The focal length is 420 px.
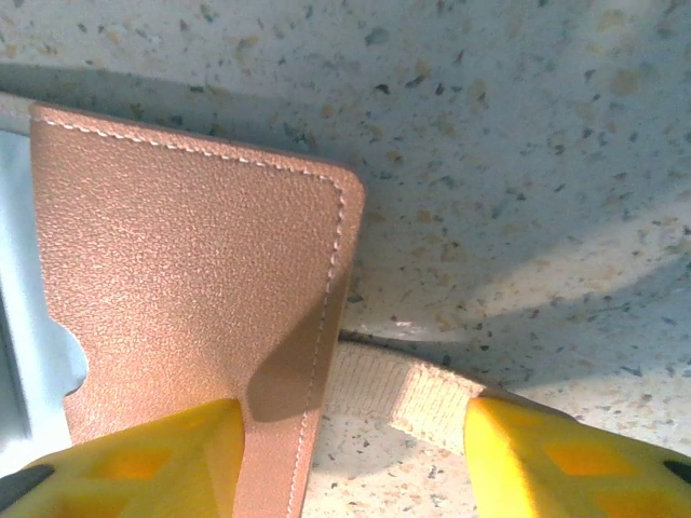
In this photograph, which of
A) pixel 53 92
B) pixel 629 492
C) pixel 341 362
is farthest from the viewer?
pixel 341 362

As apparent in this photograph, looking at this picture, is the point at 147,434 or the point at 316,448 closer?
the point at 147,434

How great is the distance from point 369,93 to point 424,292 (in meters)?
0.04

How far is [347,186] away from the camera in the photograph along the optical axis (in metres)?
0.07

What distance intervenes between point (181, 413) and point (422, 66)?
0.08 m

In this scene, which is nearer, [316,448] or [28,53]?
[28,53]

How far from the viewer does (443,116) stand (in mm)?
75

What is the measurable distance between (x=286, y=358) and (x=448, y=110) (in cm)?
5.7

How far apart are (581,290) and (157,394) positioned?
0.09 meters

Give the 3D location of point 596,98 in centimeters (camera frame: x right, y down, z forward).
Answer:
(4.3, -2.8, 7.2)

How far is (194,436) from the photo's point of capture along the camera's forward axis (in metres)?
0.07

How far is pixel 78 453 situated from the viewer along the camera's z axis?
6.7 cm

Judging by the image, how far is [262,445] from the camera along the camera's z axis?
0.10m

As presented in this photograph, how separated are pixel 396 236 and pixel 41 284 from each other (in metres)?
0.07

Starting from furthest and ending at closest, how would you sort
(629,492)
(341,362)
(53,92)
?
1. (341,362)
2. (53,92)
3. (629,492)

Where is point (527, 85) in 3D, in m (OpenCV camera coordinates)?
(0.031, -0.030, 0.072)

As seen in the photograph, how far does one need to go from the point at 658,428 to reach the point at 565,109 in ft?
0.27

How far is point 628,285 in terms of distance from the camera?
86 millimetres

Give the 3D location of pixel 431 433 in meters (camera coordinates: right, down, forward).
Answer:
(0.021, 0.041, 0.103)

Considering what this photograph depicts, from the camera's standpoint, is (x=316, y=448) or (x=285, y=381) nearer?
(x=285, y=381)

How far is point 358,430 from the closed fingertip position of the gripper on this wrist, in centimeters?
1.8

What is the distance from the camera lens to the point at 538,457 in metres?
0.07

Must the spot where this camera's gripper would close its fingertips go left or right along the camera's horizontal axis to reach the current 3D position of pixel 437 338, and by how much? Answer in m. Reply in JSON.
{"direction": "right", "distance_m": 0.019}

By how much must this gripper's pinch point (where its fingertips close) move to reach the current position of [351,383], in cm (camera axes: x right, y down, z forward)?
(0.0, -0.6, 0.7)

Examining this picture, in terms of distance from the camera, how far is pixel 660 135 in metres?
0.07

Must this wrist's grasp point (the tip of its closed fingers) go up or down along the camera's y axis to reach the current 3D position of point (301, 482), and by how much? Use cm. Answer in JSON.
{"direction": "down", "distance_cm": 2.0}

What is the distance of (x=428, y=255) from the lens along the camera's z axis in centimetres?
8.6
